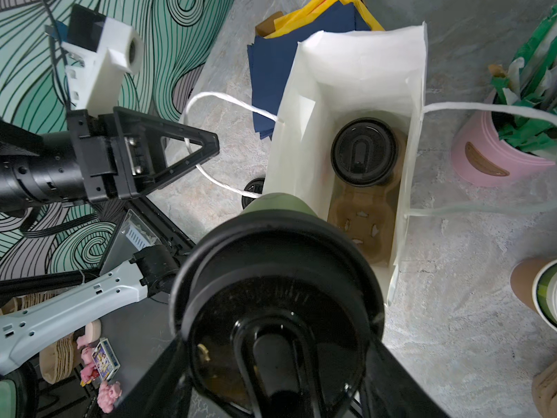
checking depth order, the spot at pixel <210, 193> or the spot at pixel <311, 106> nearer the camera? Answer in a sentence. Between the spot at pixel <210, 193> and the spot at pixel <311, 106>, the one more in the foreground is the spot at pixel <311, 106>.
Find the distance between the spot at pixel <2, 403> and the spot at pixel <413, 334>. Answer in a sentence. From the spot at pixel <2, 403> to the spot at pixel <413, 334> it is 72.2 in.
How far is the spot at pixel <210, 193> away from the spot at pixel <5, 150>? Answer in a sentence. The spot at pixel <5, 150> lies at a distance from the spot at pixel <210, 193> of about 16.0 in.
